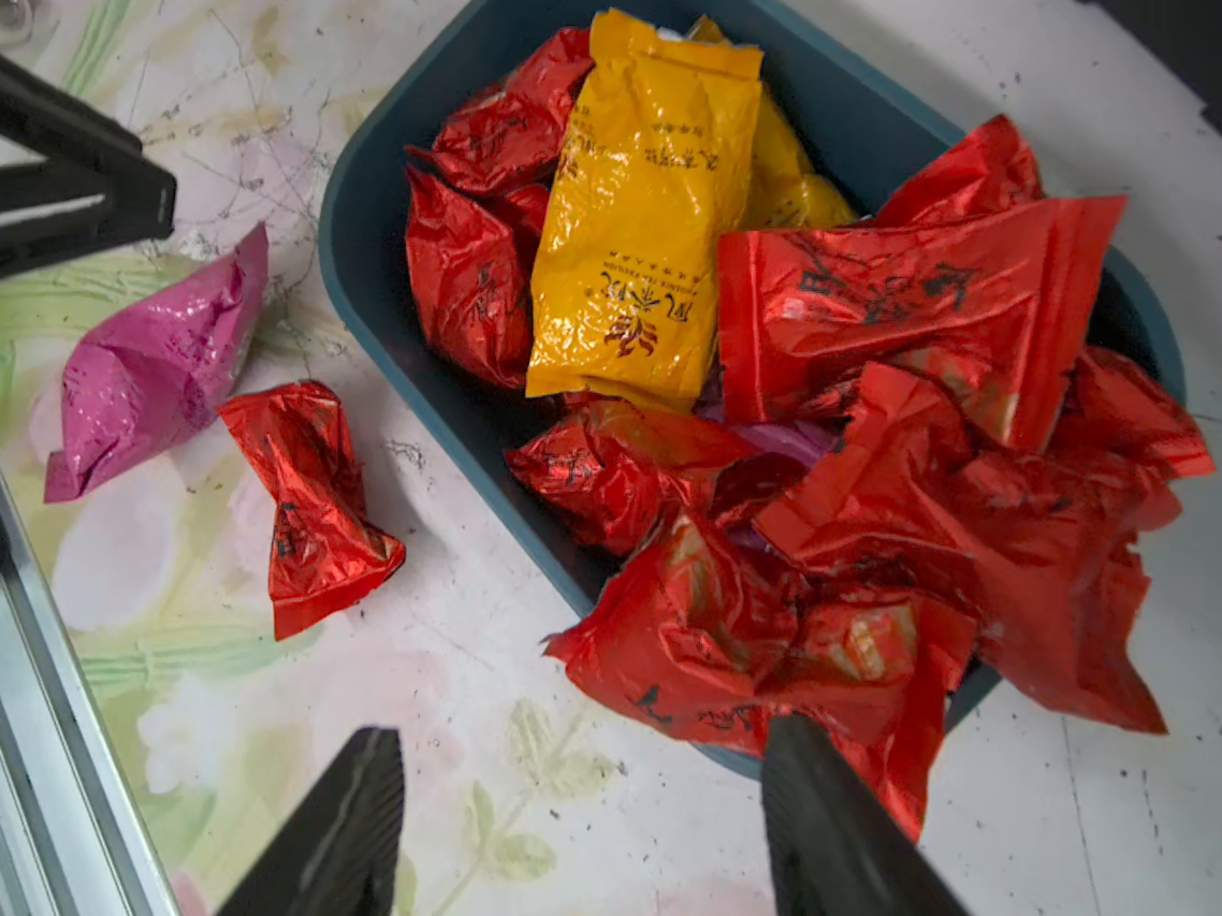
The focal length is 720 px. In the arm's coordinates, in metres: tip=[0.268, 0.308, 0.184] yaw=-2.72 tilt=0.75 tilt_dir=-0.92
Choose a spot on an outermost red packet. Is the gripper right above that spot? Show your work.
Outermost red packet: at (332, 554)
Going straight down, the gripper lands at: (642, 680)
Gap right in the image ~ -0.128 m
Gap up in the image ~ 0.025 m
Image right, in the arm's axes = (cos(yaw), sin(yaw)) = (cos(-2.72), sin(-2.72)) = (-0.912, -0.409)
Image up, in the arm's axes = (-sin(yaw), cos(yaw)) = (0.409, -0.912)
Move = gap right * image right + gap up * image up = -0.128 * (-0.912, -0.409) + 0.025 * (0.409, -0.912) = (0.127, 0.030) m
Target = tip + move = (0.268, 0.308) + (0.127, 0.030) = (0.395, 0.338) m
Length of the move = sqrt(0.127**2 + 0.030**2) = 0.130 m
Lined up (within 0.02 m)? 0.130 >= 0.02, so no
